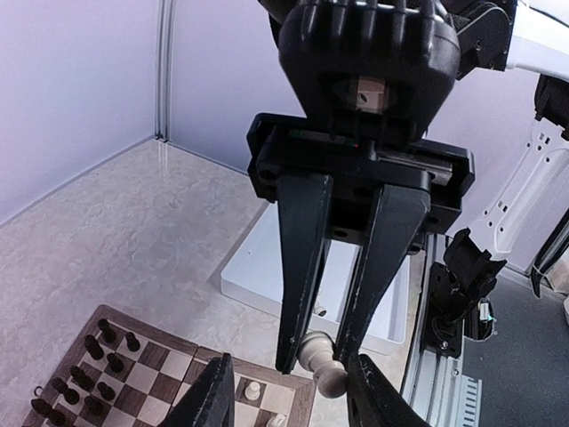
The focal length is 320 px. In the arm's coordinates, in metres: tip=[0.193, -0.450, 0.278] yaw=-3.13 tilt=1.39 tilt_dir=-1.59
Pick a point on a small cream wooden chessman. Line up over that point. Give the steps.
Small cream wooden chessman: at (315, 350)
Where the gripper would land: below the image
Offset right in the image: about 0.010 m
Offset up in the image: about 0.011 m
Image right, in the arm's axes = (cos(yaw), sin(yaw)) = (cos(-3.13), sin(-3.13)) = (-1.000, -0.012)
Image up, in the arm's axes = (-sin(yaw), cos(yaw)) = (0.012, -1.000)
Move = offset right * image right + offset up * image up = 0.010 * (-1.000, -0.012) + 0.011 * (0.012, -1.000) = (-0.010, -0.011) m
New position = tip + move = (0.193, -0.450) + (-0.010, -0.011) = (0.183, -0.461) m
Distance to move = sqrt((-0.010)^2 + (-0.011)^2) = 0.015 m
Lined up already (within 0.02 m)? 0.015 < 0.02, so yes
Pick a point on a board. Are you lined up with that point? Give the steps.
Board: at (158, 373)
Where the gripper would land: below the image
Offset right in the image: about -0.102 m
Offset up in the image: about 0.090 m
Image right, in the arm's axes = (cos(yaw), sin(yaw)) = (cos(-3.13), sin(-3.13)) = (-1.000, -0.012)
Image up, in the arm's axes = (-sin(yaw), cos(yaw)) = (0.012, -1.000)
Move = offset right * image right + offset up * image up = -0.102 * (-1.000, -0.012) + 0.090 * (0.012, -1.000) = (0.103, -0.089) m
New position = tip + move = (0.193, -0.450) + (0.103, -0.089) = (0.296, -0.539) m
Distance to move = sqrt(0.103^2 + (-0.089)^2) = 0.136 m
Lined up (within 0.02 m)? 0.136 >= 0.02, so no
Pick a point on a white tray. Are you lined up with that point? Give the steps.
White tray: at (252, 277)
Where the gripper would land: below the image
Offset right in the image: about -0.006 m
Offset up in the image: about 0.270 m
Image right, in the arm's axes = (cos(yaw), sin(yaw)) = (cos(-3.13), sin(-3.13)) = (-1.000, -0.012)
Image up, in the arm's axes = (-sin(yaw), cos(yaw)) = (0.012, -1.000)
Move = offset right * image right + offset up * image up = -0.006 * (-1.000, -0.012) + 0.270 * (0.012, -1.000) = (0.009, -0.270) m
New position = tip + move = (0.193, -0.450) + (0.009, -0.270) = (0.202, -0.720) m
Distance to move = sqrt(0.009^2 + (-0.270)^2) = 0.270 m
Lined up (within 0.02 m)? 0.270 >= 0.02, so no
